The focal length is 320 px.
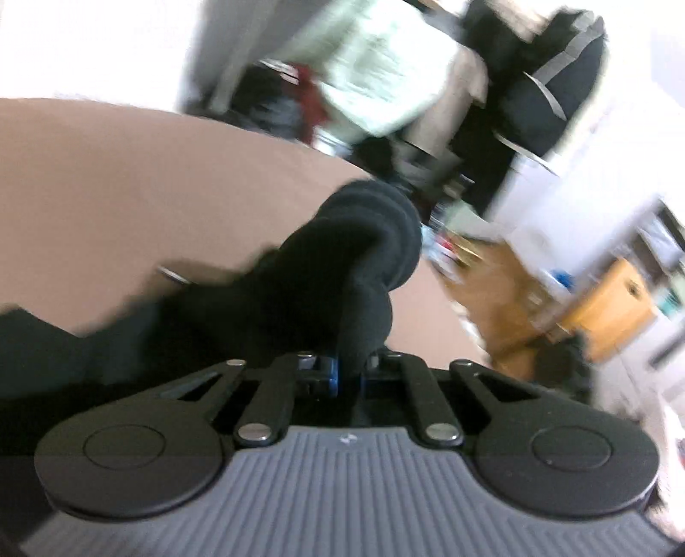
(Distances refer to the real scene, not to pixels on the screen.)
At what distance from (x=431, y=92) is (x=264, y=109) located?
0.51 metres

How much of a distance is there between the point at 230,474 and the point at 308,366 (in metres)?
0.06

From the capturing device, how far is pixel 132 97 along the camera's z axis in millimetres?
457

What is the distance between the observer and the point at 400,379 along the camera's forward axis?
0.10 m

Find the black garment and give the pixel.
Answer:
(343, 274)

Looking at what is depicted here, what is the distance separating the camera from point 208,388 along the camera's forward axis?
8.6cm

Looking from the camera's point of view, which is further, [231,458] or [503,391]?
[503,391]

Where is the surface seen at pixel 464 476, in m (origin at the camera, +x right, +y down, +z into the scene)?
(0.022, 0.036, 0.049)

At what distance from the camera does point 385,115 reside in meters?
0.85

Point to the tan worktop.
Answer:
(129,180)

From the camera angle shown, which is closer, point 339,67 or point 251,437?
point 251,437

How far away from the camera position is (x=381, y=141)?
1.00m

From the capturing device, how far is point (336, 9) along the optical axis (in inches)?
21.65

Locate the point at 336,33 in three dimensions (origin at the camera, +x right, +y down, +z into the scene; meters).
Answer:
(-0.025, -0.620, 0.616)

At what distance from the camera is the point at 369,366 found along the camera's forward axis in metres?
0.11

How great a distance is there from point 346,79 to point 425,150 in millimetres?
378

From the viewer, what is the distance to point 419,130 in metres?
0.93

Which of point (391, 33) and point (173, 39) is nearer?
point (173, 39)

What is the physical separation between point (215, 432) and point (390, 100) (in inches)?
37.47
